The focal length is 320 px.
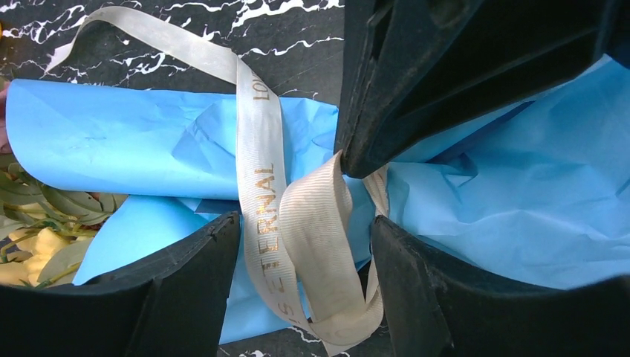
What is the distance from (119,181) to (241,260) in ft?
0.240

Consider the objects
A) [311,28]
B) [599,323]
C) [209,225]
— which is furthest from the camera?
[311,28]

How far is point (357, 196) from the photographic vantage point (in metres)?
0.144

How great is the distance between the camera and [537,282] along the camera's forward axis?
120 mm

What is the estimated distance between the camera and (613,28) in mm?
75

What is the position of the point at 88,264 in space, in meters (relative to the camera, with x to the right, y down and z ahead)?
(-0.111, 0.041, 0.160)

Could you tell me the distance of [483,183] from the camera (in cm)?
13.2

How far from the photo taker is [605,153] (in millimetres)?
116

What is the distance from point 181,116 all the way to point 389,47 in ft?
0.444

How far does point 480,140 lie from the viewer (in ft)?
0.482

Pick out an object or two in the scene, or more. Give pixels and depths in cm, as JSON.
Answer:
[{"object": "ribbon", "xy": [261, 171], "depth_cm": 15.5}, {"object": "paper", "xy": [112, 142], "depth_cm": 15.7}]

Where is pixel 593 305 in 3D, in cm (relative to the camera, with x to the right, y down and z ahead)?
(3.4, 1.5, 3.8)

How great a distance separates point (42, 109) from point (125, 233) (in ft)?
0.256

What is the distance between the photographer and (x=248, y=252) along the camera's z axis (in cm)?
14.3

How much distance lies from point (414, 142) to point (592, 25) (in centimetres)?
5.3

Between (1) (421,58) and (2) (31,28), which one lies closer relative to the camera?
(1) (421,58)

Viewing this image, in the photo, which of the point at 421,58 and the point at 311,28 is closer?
the point at 421,58

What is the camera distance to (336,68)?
231 millimetres
